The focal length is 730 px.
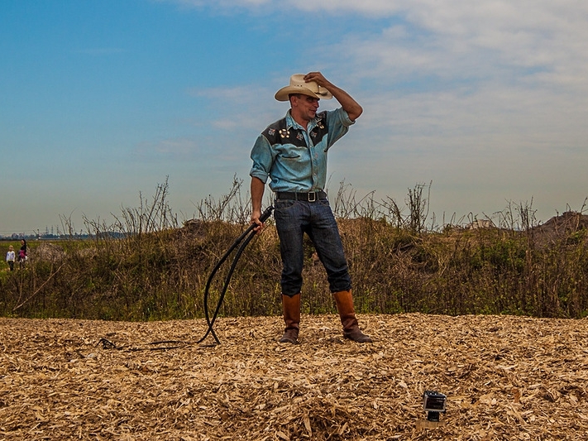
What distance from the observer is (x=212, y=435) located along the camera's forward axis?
12.8 ft

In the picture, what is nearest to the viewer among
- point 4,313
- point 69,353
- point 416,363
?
point 416,363

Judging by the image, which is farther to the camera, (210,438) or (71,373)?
(71,373)

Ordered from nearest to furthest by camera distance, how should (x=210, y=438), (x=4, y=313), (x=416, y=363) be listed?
(x=210, y=438) → (x=416, y=363) → (x=4, y=313)

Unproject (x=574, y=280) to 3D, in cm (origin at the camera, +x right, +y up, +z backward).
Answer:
(313, -67, -824)

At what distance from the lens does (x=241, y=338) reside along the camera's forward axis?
6363mm

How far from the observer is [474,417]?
13.2 ft

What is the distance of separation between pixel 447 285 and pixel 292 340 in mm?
3530

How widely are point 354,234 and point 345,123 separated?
594 centimetres

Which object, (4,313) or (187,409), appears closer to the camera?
(187,409)

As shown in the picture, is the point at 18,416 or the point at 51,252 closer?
the point at 18,416

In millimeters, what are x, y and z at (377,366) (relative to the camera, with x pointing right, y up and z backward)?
(555, -968, -4879)

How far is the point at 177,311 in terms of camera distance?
9.36 metres

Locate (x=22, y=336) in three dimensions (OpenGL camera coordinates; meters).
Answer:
(-2.43, -1.04, -6.50)

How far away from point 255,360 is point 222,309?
3.51 meters

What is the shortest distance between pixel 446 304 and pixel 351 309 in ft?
9.88

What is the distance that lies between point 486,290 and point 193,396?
16.4ft

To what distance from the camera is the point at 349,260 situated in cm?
1041

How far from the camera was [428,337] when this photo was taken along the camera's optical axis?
19.5ft

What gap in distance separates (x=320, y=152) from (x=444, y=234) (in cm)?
720

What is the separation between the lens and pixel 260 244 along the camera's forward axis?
12030mm

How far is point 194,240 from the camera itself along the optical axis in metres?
12.5

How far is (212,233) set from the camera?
40.6 ft
